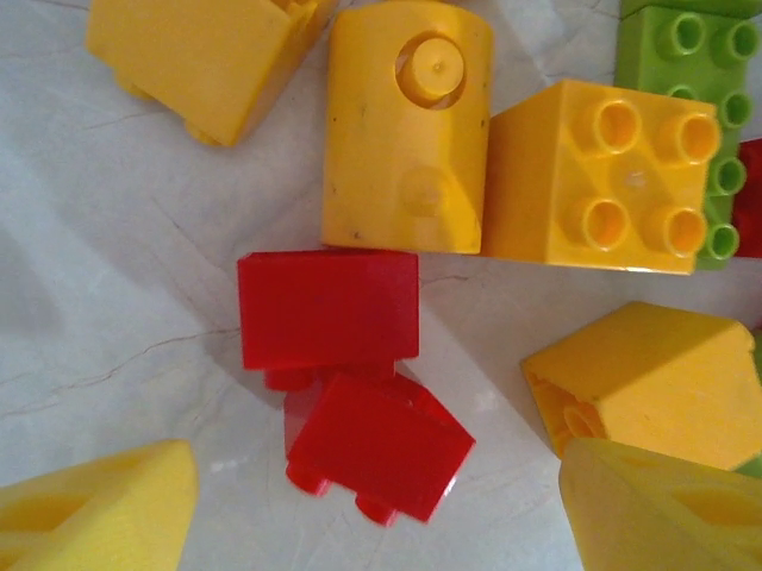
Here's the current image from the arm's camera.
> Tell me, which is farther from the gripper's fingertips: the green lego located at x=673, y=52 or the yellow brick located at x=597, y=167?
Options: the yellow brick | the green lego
the green lego
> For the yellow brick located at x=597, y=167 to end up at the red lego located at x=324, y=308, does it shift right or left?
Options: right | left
left
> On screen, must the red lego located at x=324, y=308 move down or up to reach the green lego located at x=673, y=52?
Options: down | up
up
